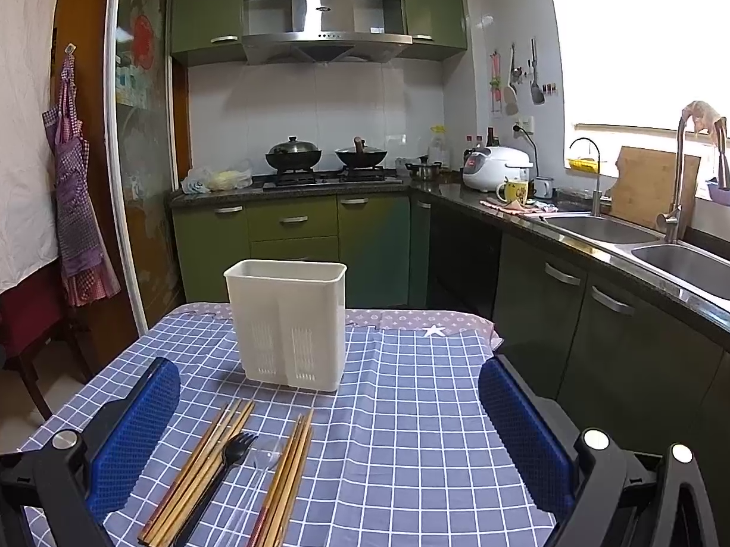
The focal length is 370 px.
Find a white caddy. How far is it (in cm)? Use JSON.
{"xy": [289, 324], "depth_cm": 43.4}
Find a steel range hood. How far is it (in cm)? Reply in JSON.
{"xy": [325, 20], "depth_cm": 181.3}
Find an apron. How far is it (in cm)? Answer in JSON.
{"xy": [74, 201], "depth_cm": 113.0}
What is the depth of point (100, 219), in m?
1.25
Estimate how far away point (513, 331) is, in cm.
103.4
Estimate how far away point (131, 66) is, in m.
1.28
